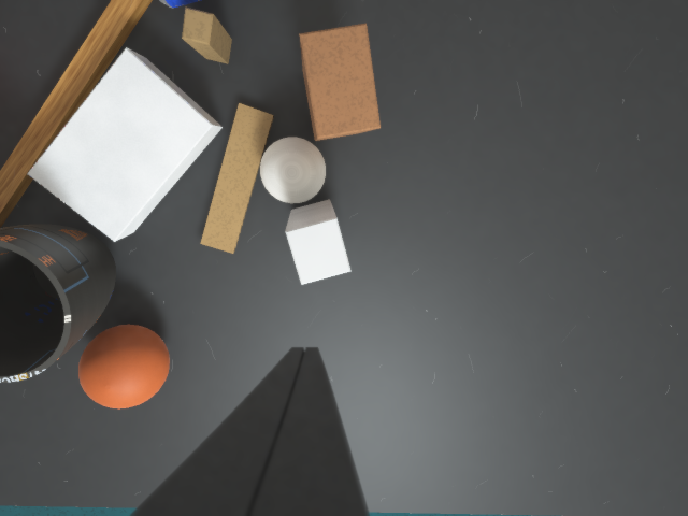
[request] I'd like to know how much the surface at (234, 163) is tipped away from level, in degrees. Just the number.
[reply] 0
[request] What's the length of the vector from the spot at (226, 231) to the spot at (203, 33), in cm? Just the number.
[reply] 12.7
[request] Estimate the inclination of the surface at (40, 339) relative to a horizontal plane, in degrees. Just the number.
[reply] 84
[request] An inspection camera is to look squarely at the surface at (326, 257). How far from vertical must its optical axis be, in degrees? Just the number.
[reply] 0
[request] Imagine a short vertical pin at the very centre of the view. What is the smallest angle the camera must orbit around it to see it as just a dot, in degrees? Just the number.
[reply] 15
